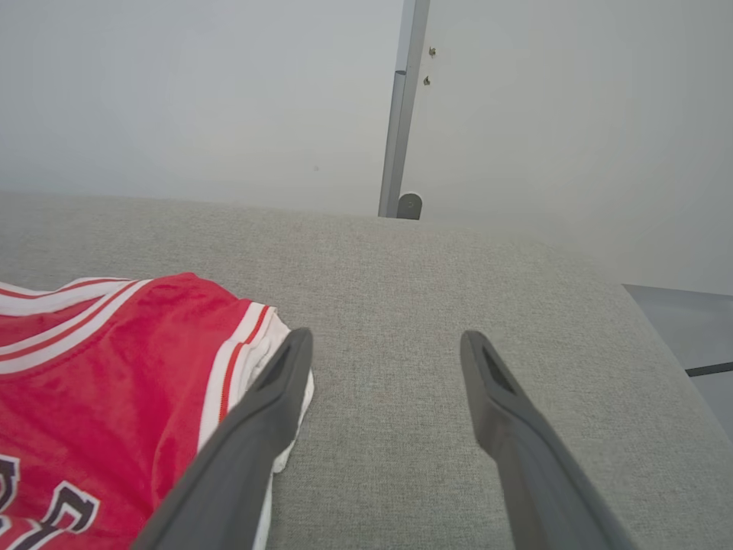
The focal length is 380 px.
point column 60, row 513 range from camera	16.6 cm
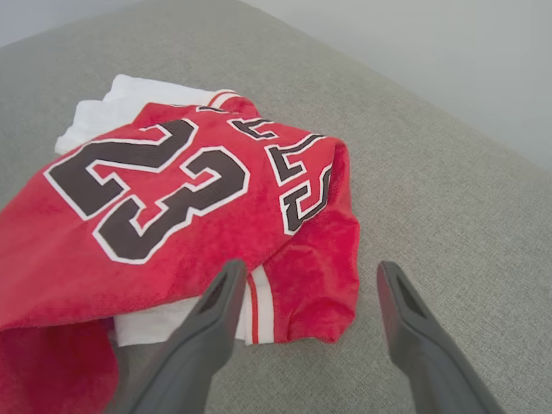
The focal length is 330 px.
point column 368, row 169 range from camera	28.6 cm
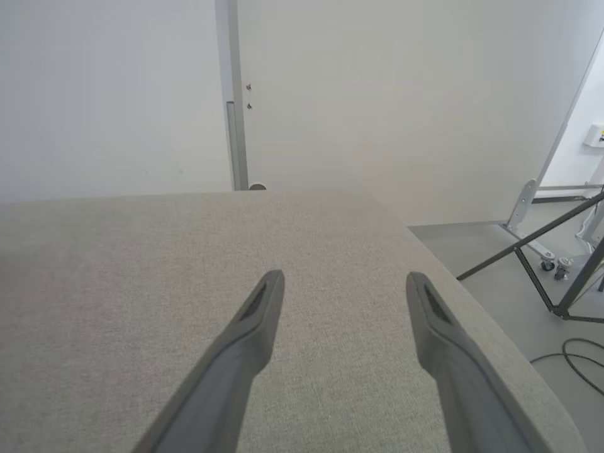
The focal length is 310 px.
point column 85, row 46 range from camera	54.0 cm
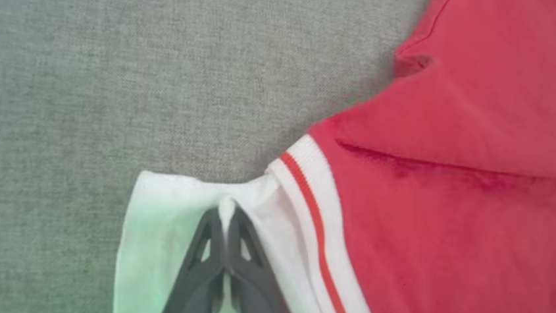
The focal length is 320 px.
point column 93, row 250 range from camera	10.4 cm
